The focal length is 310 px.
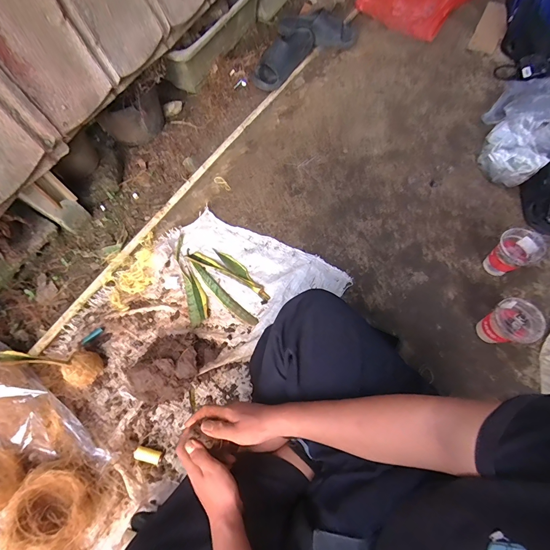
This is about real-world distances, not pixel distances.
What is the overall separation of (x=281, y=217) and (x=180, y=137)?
452 millimetres

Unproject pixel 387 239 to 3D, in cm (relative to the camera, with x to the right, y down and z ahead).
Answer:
(31.0, -9.7, 85.2)

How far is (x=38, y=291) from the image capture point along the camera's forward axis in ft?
2.69

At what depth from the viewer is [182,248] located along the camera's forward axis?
86.4 cm

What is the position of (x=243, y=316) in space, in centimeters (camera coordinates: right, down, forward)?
(-8.0, 10.3, 77.1)

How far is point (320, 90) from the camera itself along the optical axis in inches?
43.00

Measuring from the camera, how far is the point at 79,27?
0.60m

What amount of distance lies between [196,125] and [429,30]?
913 millimetres

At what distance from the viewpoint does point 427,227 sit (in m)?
0.87

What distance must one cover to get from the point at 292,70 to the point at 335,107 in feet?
0.73

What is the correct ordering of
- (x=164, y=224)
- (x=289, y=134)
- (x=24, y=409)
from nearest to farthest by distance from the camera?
1. (x=24, y=409)
2. (x=164, y=224)
3. (x=289, y=134)

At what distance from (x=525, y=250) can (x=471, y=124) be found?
488 millimetres

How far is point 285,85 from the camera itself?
108.5 cm

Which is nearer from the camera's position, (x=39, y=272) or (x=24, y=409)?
(x=24, y=409)

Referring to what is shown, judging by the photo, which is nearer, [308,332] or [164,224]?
[308,332]

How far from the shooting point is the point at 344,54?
1.12 metres

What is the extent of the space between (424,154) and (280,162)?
1.489 feet

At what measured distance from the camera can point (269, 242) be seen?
860 millimetres

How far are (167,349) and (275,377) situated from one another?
28.3 centimetres

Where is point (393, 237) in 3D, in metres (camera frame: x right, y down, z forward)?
(0.328, -0.103, 0.853)

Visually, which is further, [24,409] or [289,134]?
[289,134]

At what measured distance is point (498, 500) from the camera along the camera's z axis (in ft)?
0.87

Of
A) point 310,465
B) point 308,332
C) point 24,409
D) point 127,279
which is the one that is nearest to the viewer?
point 308,332
